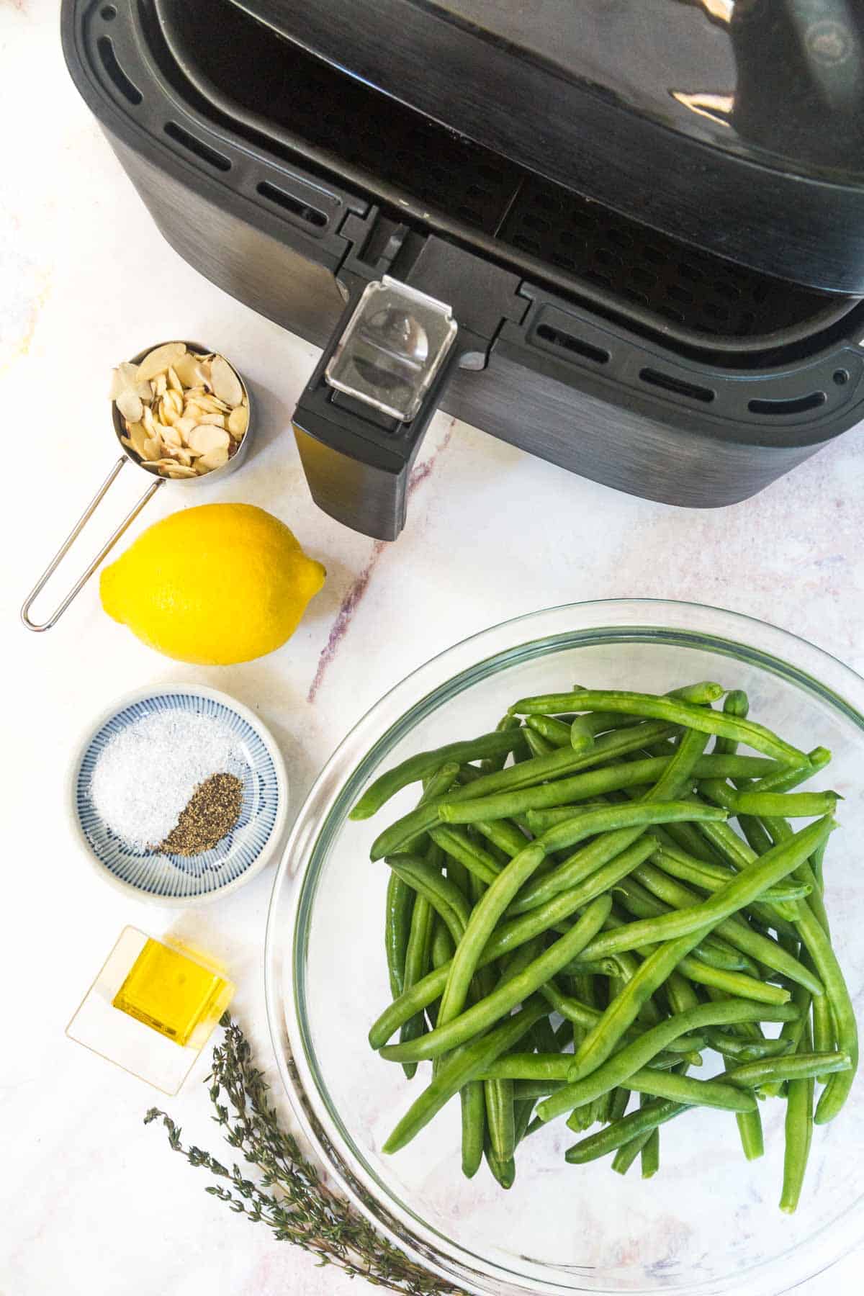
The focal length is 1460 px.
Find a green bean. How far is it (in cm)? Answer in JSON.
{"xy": [587, 787], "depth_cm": 49.0}
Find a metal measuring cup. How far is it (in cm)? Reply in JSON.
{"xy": [135, 510], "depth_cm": 58.1}
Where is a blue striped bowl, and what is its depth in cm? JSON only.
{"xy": [231, 849], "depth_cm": 58.2}
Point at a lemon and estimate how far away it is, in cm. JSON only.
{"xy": [212, 585], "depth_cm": 53.9}
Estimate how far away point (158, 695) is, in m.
0.58
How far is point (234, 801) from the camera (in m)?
0.58
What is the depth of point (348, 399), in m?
0.44
